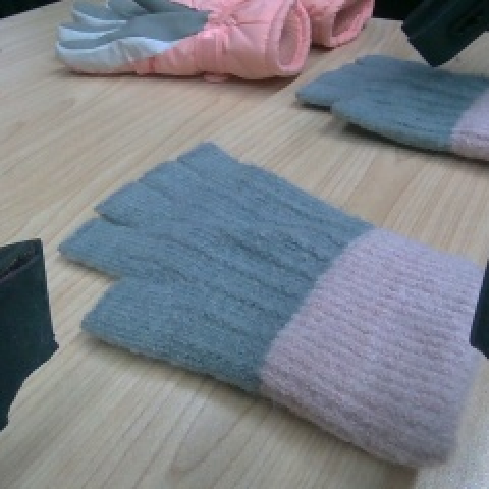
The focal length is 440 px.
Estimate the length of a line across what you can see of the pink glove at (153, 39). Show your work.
True size ≈ 19.6 cm
Edges: (60, 39), (308, 39)
Apparent size = 308 - 60 = 248 px
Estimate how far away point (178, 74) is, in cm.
32.7
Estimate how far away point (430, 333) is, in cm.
12.9
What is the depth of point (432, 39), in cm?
24.0
